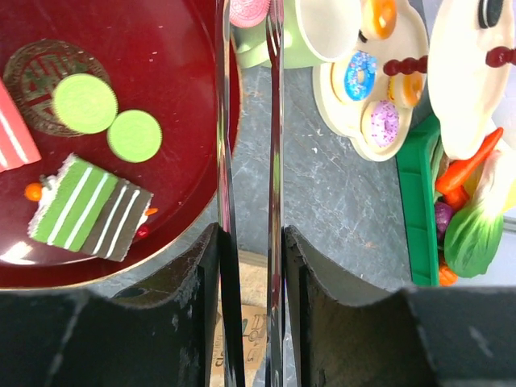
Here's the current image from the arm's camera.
- Rotating the picture 90 degrees counterclockwise, which would sit farther left, the pink pastry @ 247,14 or the purple donut @ 384,116?
= the pink pastry
- Is the pink pastry's pixel column index in the image lower than the blue donut @ 363,62's?
= yes
- Towing the pink pastry and the blue donut @ 363,62 away from the lens together, is the blue donut @ 363,62 the trailing one?
= no
- Someone faces the lens and wants the pink pastry. Starting from the purple donut @ 384,116, which way should they reach, their left or right?
= right
- In a list sorted by increasing x-coordinate, would an object exactly at the image centre come before or after the blue donut @ 363,62?
= before
- If someone said the pink pastry is nearer the camera than the purple donut @ 384,116, would they be wrong or right?
= right
